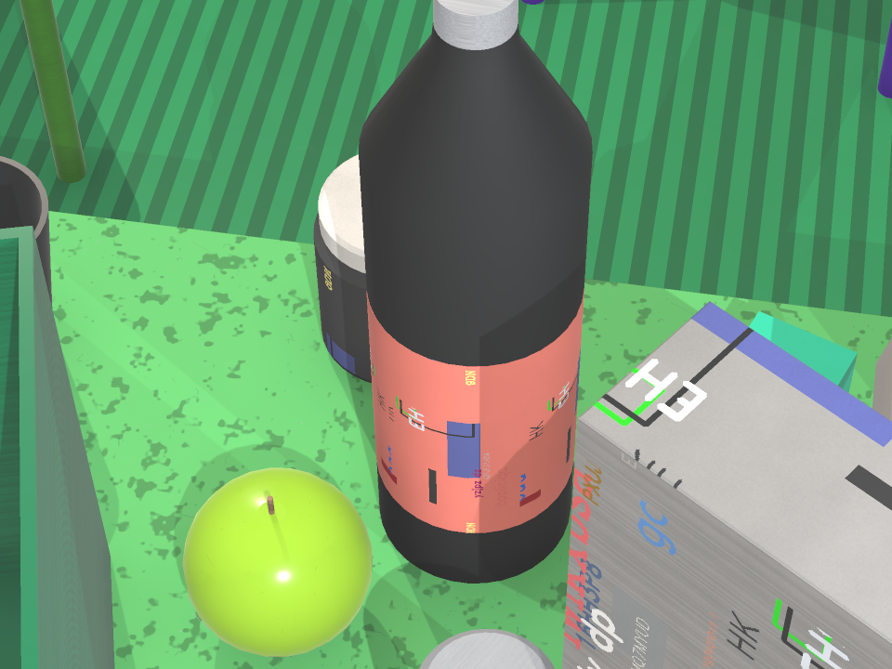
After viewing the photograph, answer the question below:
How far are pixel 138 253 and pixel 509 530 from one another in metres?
0.272

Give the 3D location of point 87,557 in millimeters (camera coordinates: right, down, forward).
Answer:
(-145, 90, 862)

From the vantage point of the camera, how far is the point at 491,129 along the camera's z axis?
0.757m

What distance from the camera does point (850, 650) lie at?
22.90 inches

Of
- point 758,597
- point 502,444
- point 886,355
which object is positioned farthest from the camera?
point 502,444

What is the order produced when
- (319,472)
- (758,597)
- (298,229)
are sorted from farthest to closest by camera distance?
(298,229) → (319,472) → (758,597)

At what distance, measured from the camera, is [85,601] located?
2.731 ft

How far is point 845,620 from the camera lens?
1.884 feet

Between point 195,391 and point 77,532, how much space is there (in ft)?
0.645

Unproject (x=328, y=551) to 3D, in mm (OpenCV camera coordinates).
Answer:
(-49, 90, 883)

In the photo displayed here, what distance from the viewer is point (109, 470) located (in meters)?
0.992

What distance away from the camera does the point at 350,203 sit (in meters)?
0.970

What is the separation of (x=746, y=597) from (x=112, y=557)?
0.428m

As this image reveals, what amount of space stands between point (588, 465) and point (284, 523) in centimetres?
28.2

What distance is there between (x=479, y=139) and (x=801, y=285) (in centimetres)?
123.0

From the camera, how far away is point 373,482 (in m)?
0.986

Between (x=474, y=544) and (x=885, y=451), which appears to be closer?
(x=885, y=451)

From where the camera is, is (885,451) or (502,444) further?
(502,444)

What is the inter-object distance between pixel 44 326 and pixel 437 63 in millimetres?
179

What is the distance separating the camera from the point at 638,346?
3.400 ft

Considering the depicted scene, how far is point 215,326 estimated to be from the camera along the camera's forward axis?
1047 millimetres

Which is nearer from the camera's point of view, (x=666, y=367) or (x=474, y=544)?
(x=666, y=367)

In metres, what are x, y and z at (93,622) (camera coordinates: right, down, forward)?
(-0.142, 0.116, 0.856)
